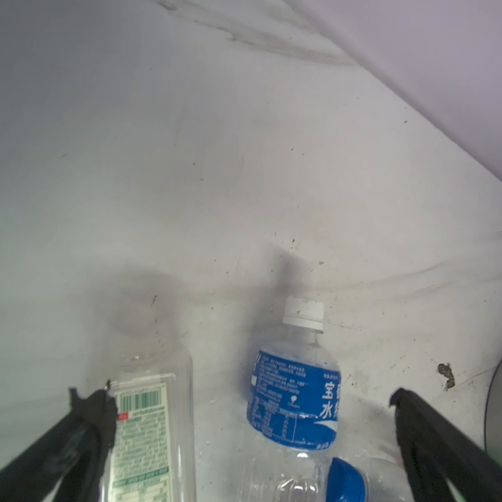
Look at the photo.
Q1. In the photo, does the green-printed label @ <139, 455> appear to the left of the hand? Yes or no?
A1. Yes.

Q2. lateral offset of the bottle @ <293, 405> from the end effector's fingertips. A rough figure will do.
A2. For the bottle @ <293, 405>: 2 centimetres to the right.

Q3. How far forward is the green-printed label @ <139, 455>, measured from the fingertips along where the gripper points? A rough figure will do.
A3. Estimated 2 centimetres.

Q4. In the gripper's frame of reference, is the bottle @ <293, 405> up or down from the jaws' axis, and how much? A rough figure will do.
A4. The gripper's vertical error to the bottle @ <293, 405>, expressed in its own frame, is 8 centimetres down.

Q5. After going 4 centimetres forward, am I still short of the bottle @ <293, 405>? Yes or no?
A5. Yes.

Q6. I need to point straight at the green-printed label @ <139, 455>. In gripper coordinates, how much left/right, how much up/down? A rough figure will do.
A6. The in-plane displacement from the gripper axis to the green-printed label @ <139, 455> amounts to 6 centimetres to the left and 7 centimetres down.

